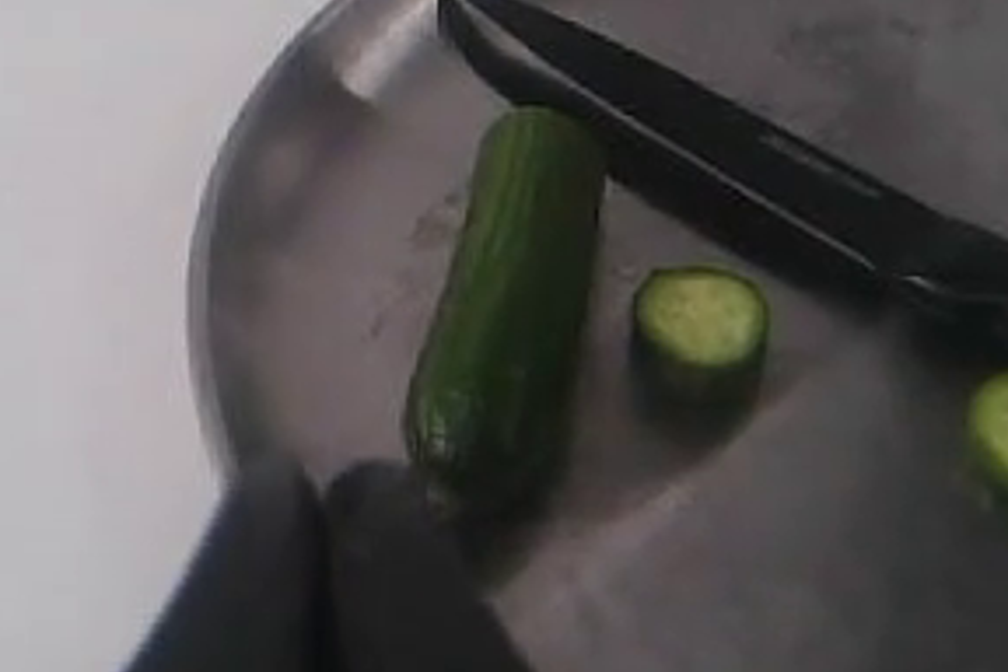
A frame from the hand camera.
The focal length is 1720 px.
- If you packed items into a bag while scanning the picture left to right, would the vegetable seen at <495, 372> go in after the black blade seen at <712, 162>?
= no
- After mirroring the image horizontally, which of the two has the smaller x coordinate, the black blade seen at <712, 162> or the vegetable seen at <495, 372>?
= the black blade
- If paint floods the photo upward from the bottom, does the black blade seen at <712, 162> stay clear of it longer than the cut round slice seen at <698, 313>?
= yes
